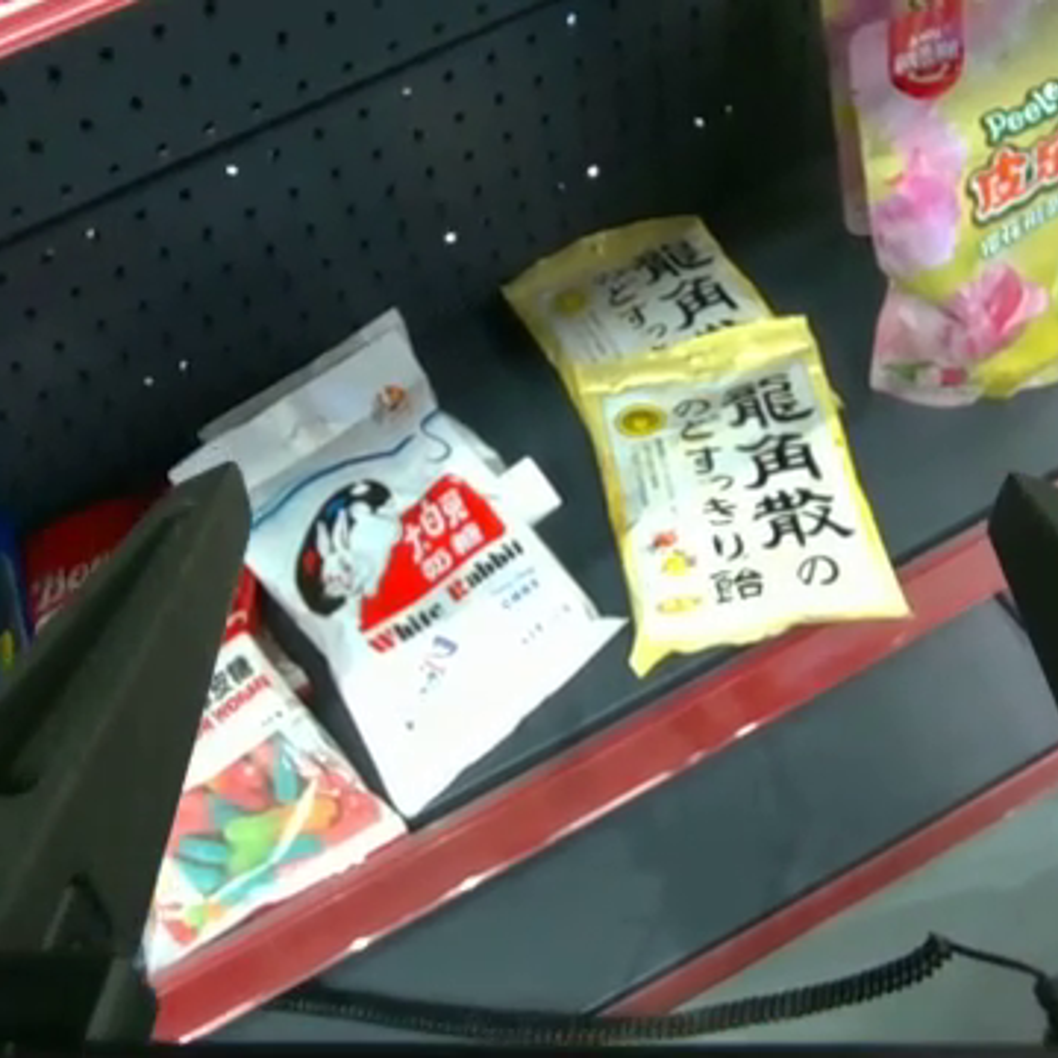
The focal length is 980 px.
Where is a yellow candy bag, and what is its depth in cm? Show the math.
Position in the image: (753, 556)
Edges: (612, 516), (851, 464)
Apparent span = √((851 - 612)² + (516 - 464)²) = 245 px
True span ≈ 12.3 cm
Depth = focal length × true span / apparent span = 980 × 12.3 / 245 = 49.2 cm
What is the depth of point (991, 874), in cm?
84.0
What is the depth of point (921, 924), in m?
0.829
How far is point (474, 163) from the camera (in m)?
0.545
